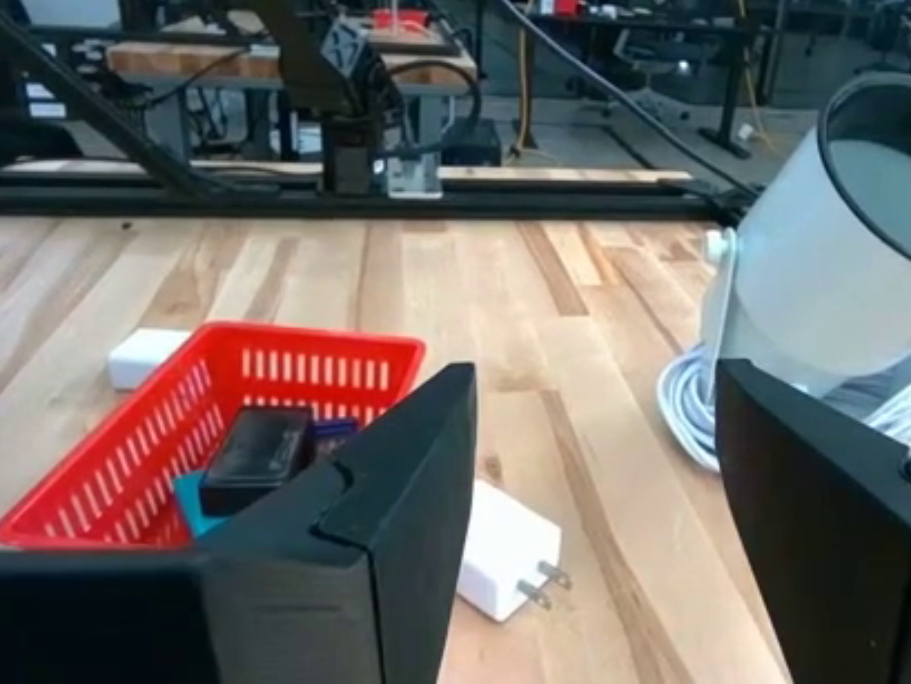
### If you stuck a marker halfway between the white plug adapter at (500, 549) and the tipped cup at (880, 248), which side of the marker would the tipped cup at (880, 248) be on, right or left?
right

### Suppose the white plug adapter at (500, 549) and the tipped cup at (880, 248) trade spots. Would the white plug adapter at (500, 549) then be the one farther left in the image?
no

